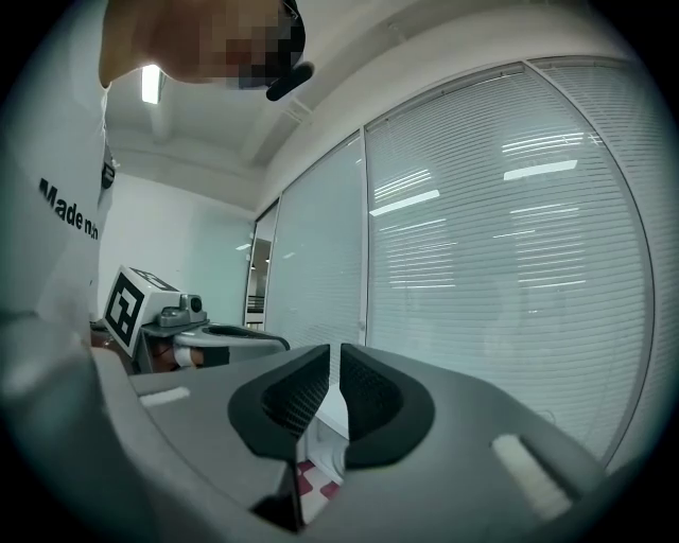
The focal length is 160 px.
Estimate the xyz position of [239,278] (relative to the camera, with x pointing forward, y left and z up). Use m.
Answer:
(2.199, 1.530, -0.141)

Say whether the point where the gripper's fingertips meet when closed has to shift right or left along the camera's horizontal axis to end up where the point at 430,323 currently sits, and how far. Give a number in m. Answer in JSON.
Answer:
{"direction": "right", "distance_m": 0.323}

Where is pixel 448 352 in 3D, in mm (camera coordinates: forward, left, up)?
(440, -361, -279)

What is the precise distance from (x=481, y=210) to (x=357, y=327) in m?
0.679

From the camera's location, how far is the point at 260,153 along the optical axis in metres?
2.250

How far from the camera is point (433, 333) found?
48.9 centimetres

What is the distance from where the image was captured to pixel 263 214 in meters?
2.213

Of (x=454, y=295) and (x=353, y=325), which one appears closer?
(x=454, y=295)

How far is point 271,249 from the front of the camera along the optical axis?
5.350ft

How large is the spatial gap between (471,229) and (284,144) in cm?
279.8

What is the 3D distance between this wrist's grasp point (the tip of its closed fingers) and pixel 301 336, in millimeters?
1016

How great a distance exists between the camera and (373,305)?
669 mm

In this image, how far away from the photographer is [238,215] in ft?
7.260

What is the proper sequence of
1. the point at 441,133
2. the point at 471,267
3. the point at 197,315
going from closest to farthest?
the point at 197,315, the point at 471,267, the point at 441,133

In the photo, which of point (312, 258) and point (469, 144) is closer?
point (469, 144)

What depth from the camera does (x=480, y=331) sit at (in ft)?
1.265

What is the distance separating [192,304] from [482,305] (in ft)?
2.193

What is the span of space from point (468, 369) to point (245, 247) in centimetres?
274.5

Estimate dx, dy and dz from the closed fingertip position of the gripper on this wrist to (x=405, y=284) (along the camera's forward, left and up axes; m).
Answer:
(0.486, -0.262, -0.008)

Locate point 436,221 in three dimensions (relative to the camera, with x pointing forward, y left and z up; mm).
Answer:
(541, -366, 182)

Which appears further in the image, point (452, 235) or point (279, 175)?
point (279, 175)

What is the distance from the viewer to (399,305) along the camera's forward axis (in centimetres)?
59.5

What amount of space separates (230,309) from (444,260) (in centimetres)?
263.5

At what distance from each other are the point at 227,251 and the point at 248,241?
14.33 inches

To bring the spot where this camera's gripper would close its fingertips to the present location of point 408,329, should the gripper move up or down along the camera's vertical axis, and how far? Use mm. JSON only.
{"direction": "down", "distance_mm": 173}

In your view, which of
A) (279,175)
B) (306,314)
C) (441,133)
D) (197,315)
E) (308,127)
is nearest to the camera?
(197,315)

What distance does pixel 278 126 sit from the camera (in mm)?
1829
